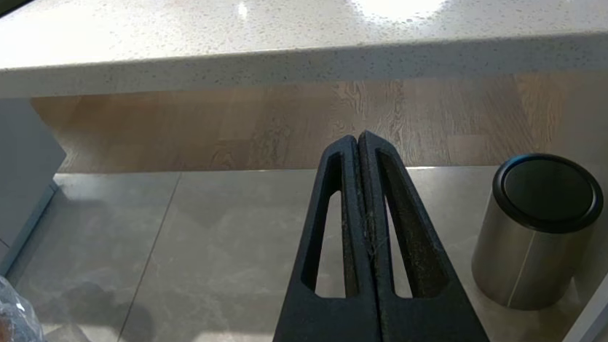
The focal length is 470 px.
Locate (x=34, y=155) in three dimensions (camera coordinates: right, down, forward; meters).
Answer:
(-0.762, -0.045, 1.353)

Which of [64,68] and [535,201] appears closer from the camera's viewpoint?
[64,68]

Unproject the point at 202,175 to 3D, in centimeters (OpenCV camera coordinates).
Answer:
(-31.2, 1.5, 147.4)

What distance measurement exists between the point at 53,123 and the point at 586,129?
1.731m

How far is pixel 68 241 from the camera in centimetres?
138.3

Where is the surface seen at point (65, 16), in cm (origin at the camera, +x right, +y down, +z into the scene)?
(-26.4, -17.1, 52.6)

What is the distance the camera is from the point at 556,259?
910mm

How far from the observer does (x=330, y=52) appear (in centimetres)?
40.7

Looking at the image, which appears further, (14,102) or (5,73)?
(14,102)

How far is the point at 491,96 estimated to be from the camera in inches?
59.73

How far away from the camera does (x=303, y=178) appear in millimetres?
1403

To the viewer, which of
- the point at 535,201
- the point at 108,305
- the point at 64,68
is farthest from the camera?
the point at 108,305

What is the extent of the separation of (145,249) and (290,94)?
0.727 m

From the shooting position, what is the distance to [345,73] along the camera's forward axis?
41.9 centimetres

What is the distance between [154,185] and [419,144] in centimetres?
82.8

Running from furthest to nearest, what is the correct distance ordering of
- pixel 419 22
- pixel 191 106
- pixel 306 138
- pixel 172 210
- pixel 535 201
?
pixel 191 106 → pixel 306 138 → pixel 172 210 → pixel 535 201 → pixel 419 22

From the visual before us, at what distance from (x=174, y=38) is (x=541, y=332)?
97.1 cm

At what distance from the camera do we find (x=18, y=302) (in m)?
0.935

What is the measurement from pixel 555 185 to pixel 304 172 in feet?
2.339

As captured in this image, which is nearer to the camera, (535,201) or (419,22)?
(419,22)

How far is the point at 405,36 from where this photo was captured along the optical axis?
1.314 feet

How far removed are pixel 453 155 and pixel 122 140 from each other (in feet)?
3.633

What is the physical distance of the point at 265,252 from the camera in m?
1.252
